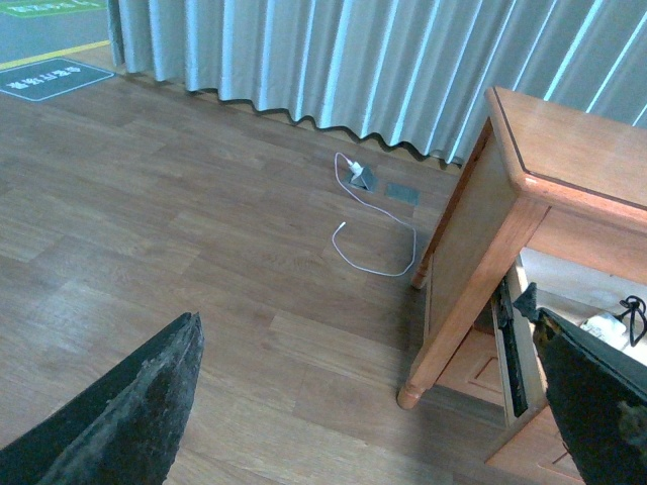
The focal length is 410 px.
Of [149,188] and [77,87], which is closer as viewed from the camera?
[149,188]

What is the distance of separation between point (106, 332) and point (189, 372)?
2.559ft

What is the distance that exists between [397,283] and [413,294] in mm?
51

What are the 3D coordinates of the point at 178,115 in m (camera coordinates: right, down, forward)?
(-0.573, -0.525, 1.588)

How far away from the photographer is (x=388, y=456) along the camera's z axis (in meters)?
0.680

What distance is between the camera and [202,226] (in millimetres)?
1073

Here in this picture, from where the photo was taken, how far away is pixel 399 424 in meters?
0.730

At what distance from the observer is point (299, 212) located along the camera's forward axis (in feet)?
4.005

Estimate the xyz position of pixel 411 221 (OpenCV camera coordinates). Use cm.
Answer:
(28.9, -8.7, 131.5)

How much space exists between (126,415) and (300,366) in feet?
2.456

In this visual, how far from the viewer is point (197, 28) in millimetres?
1616

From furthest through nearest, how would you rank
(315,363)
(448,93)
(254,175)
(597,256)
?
1. (448,93)
2. (254,175)
3. (315,363)
4. (597,256)

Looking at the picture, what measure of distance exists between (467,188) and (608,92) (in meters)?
1.077

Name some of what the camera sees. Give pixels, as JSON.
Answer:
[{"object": "white cable", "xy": [414, 245]}]

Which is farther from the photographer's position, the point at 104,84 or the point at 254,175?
the point at 104,84

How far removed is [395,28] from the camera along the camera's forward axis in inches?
58.41

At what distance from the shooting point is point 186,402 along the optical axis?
0.094 m

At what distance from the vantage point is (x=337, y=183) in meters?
1.415
